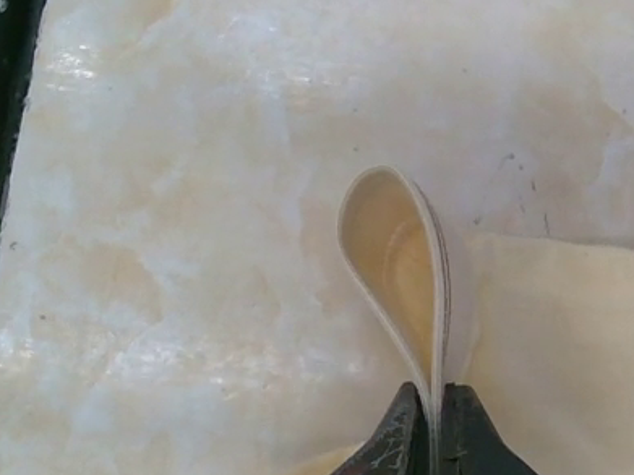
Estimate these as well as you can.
[request] Find the distance between the surface at x=482, y=308 and the camera.
[reply] 18.0 cm
[request] Estimate the camera's range to the surface at x=482, y=445.
[reply] 10.0 cm
[request] From the camera, how far is the surface at x=383, y=303?
[reply] 17.7 cm
[request] Work out how far the surface at x=205, y=276 is from the camera's viewpoint.
[reply] 18.7 cm
[request] How long would a straight line from the surface at x=205, y=276 to the surface at x=482, y=445 be?
[reply] 10.3 cm
[request] Estimate the true distance between the surface at x=141, y=268 and the surface at x=195, y=410.
[reply] 3.8 cm
